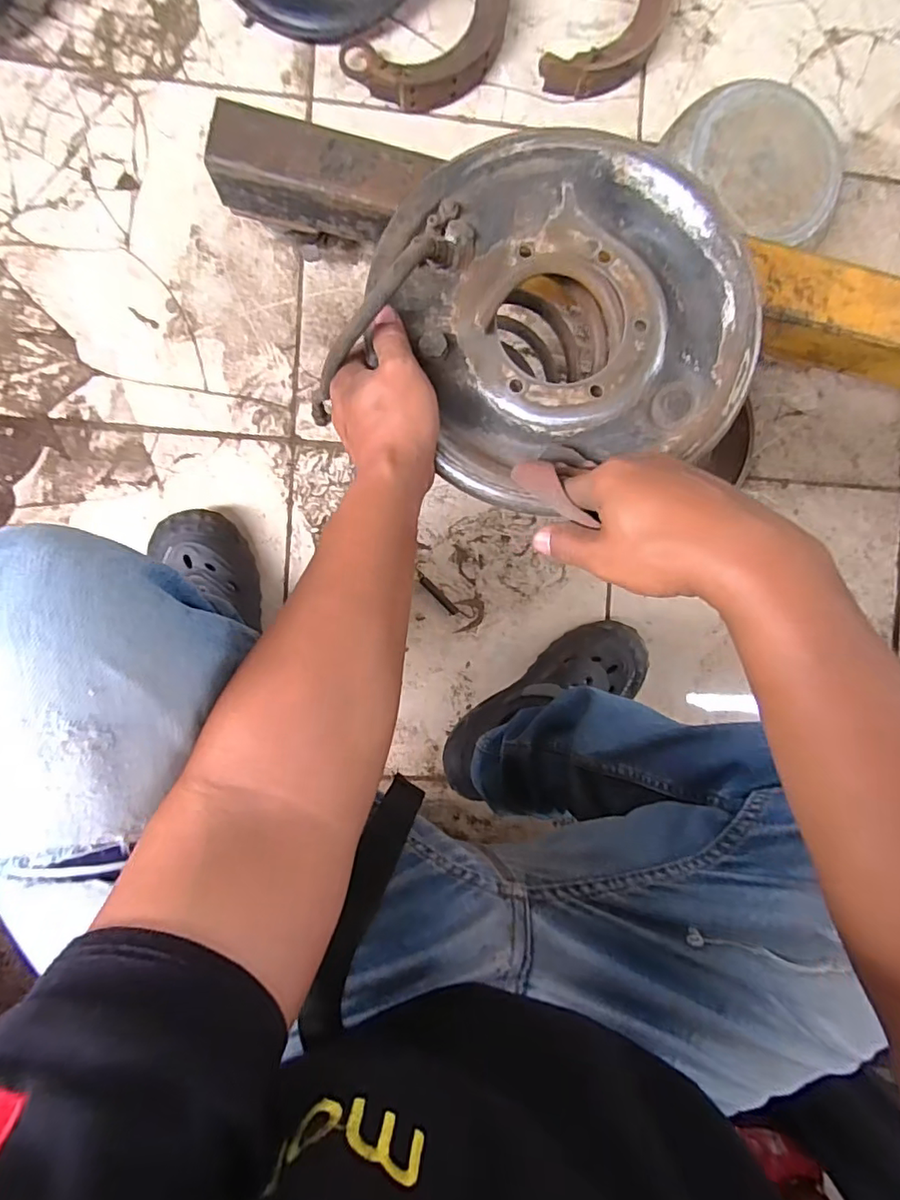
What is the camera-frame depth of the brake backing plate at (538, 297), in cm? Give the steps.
Edges: (327, 352), (761, 352)
Real span across the line of sight ≈ 30.0 cm
Span in the image = 761 - 327 = 434 px
Focal length ≈ 550 px
Distance from the camera = focal length × real span / span in the image = 550 × 30.0 / 434 = 38.0 cm
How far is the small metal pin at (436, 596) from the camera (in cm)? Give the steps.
Edges: (418, 574), (457, 614)
Real span across the line of sight ≈ 7.0 cm
Span in the image = √((457 - 418)² + (614 - 574)²) = 56 px
Distance from the camera = focal length × real span / span in the image = 550 × 7.0 / 56 = 68.8 cm
